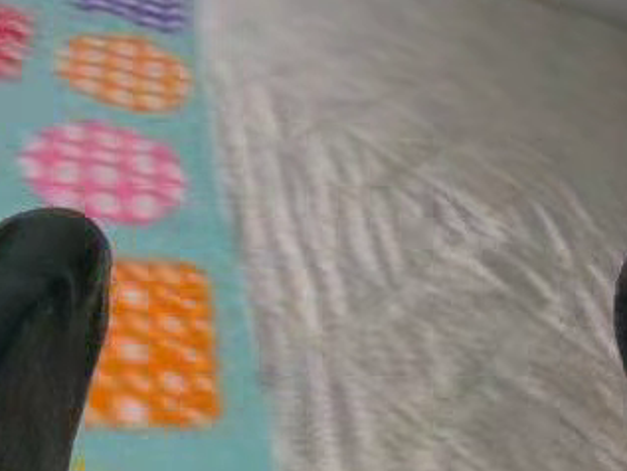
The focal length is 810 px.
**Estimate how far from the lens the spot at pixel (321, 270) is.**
About 24.9 inches

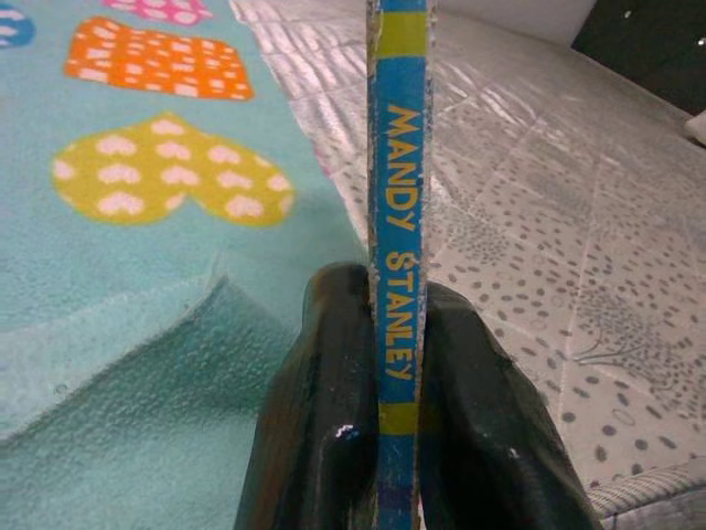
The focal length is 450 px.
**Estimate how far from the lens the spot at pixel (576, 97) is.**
About 35.6 inches

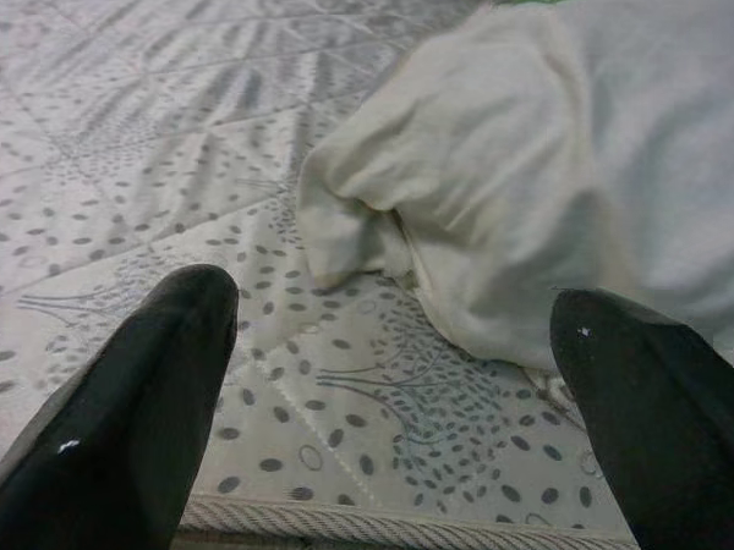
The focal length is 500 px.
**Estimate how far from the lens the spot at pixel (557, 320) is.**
About 4.0 inches

